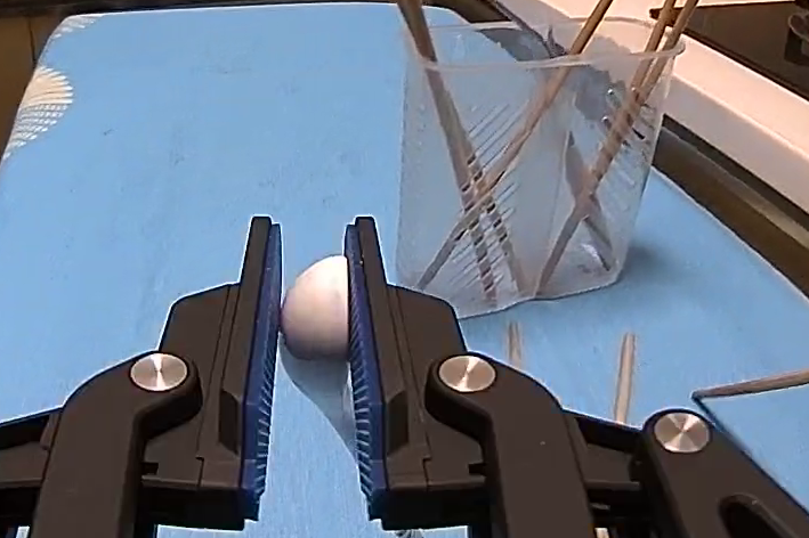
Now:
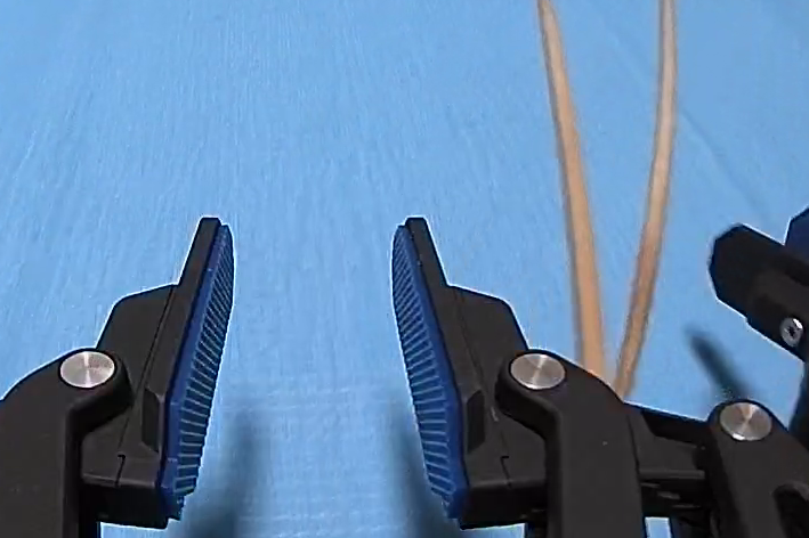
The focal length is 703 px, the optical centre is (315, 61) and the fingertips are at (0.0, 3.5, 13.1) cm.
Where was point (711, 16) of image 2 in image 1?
[668, 358]
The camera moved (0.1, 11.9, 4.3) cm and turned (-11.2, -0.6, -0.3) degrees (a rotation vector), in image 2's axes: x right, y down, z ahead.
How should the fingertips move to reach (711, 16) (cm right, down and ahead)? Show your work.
Match in image 1: (668, 358)
Lens distortion: too large to triangulate
Depth ≈ 30.4 cm
Right of the camera ≈ 19.3 cm
Down from the camera ≈ -2.2 cm
Offset = (right, down, depth) - fingertips = (19.3, -2.2, 30.4) - (0.0, 3.5, 13.1) = (19.3, -5.7, 17.3) cm
Would the fingertips close on that exact spot? no
